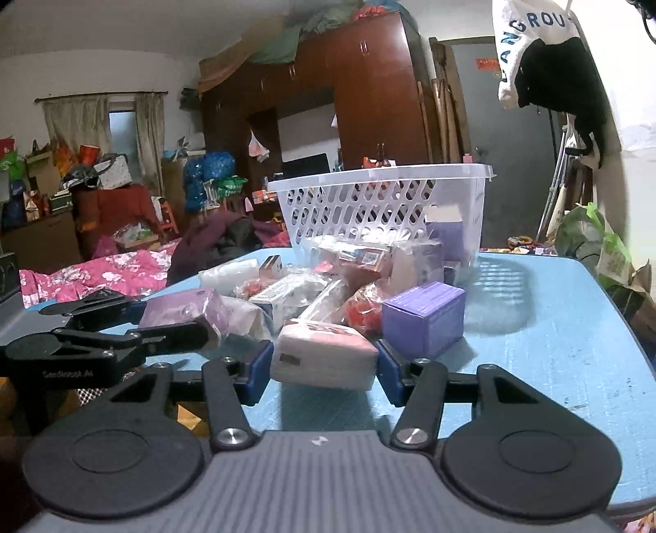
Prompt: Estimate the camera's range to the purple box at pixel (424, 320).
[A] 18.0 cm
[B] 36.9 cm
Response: [A] 18.0 cm

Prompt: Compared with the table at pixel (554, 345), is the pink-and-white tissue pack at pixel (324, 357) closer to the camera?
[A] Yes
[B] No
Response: [A] Yes

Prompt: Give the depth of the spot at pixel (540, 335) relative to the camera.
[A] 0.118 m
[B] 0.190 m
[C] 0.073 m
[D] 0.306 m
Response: [B] 0.190 m

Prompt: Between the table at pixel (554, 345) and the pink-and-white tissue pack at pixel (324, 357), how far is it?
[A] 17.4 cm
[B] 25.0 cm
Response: [A] 17.4 cm

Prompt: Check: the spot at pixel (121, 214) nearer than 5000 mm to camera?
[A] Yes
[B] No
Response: [A] Yes

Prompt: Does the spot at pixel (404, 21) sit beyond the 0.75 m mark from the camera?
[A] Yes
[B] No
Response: [A] Yes

